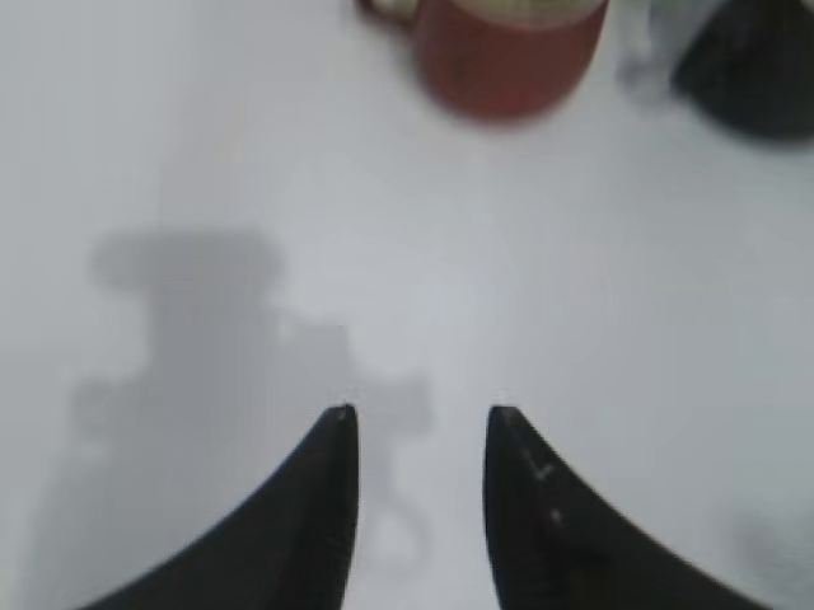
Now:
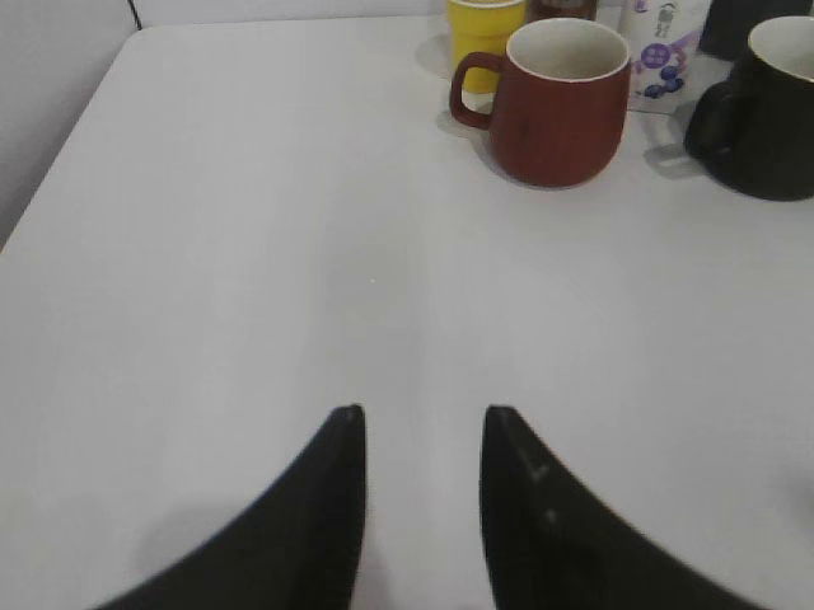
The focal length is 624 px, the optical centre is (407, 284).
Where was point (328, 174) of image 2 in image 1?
[194, 102]
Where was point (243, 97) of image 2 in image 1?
out of view
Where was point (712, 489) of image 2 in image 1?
hidden
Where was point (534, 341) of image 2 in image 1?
[465, 375]
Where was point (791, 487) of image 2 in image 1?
[735, 564]
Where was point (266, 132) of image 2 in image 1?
[99, 22]
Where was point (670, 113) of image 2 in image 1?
[654, 3]
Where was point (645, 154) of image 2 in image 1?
[616, 74]
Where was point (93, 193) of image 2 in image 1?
out of view
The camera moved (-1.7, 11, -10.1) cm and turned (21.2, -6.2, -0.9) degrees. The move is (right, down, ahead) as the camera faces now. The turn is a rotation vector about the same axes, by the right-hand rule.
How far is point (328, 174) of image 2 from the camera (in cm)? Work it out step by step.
Match in image 1: (194, 102)
Lens distortion: small
Without the rotation = (194, 102) rotated by (-21.2, 6.2, 0.9) degrees = (275, 337)
Parallax in y = 337 − 174 = 163 px
Pixels from centre = 337 − 284 = 53 px
Depth = (focal length × move down − pixels from centre × move ahead) / parallax = (624 × 11 − 53 × (-10.1)) / 163 = (6864 − (-535.3)) / 163 = 7399.3 / 163 = 45.4 cm
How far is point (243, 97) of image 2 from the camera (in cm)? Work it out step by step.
Match in image 1: out of view, so can't triangulate
Estimated depth ≈ 52.3 cm
